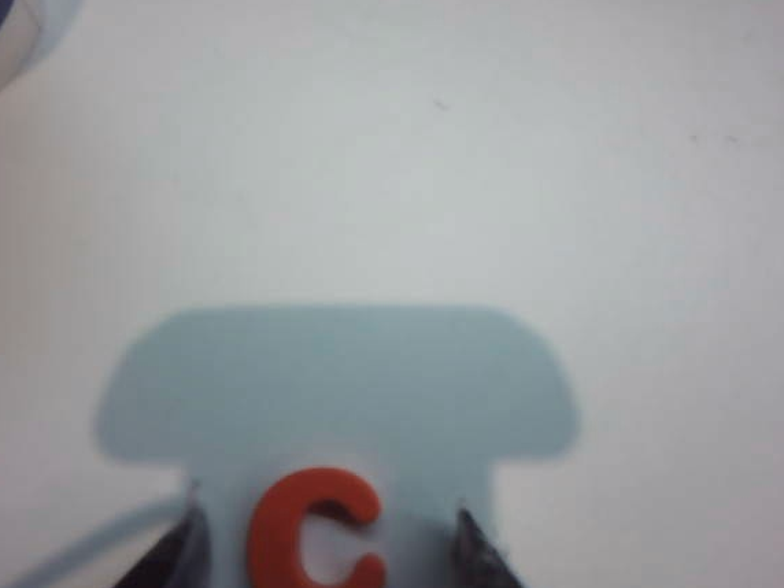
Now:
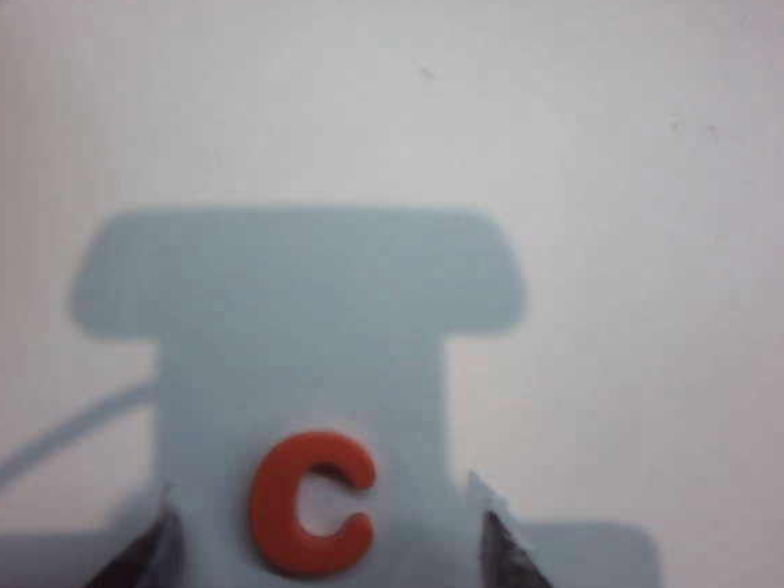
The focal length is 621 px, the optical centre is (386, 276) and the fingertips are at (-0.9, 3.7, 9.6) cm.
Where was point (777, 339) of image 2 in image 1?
out of view
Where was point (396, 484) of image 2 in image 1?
[402, 512]
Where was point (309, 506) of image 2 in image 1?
[313, 551]
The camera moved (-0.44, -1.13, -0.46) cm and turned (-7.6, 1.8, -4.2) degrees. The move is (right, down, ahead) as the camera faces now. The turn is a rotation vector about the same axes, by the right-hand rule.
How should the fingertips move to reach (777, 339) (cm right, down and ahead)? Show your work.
In image 1: out of view, so can't triangulate
Depth ≈ 12.6 cm
Right of the camera = (x − centre x) × depth ÷ focal length = (777 − 386) × 12.6 ÷ 621 = 7.9 cm
Down from the camera = (y − centre y) × depth ÷ focal length = (339 − 276) × 12.6 ÷ 621 = 1.3 cm
From the fingertips = (right, down, depth) − fingertips = (7.9, 1.3, 12.6) − (-0.9, 3.7, 9.6) = (8.8, -2.4, 3.0) cm
Between the fingers? no
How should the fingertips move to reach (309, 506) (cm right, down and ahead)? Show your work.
In image 1: (313, 551)
Lens distortion: small
Without the rotation = (313, 551) rotated by (7.6, -1.8, 4.2) degrees = (281, 452)
Disparity in y = 452 − 506 = -54 px
Pixels from centre = 452 − 276 = 176 px
Depth = (focal length × move down − pixels from centre × move ahead) ÷ disparity = (621 × (-1.13) − 176 × (-0.46)) ÷ (-54) = (-701.73 − (-80.96)) ÷ (-54) = -620.77 ÷ (-54) = 11.5 cm
Right of the camera = (x − centre x) × depth ÷ focal length = (309 − 386) × 11.5 ÷ 621 = -1.4 cm
Down from the camera = (y − centre y) × depth ÷ focal length = (506 − 276) × 11.5 ÷ 621 = 4.3 cm
From the fingertips = (right, down, depth) − fingertips = (-1.4, 4.3, 11.5) − (-0.9, 3.7, 9.6) = (-0.5, 0.6, 1.9) cm
Between the fingers? maybe
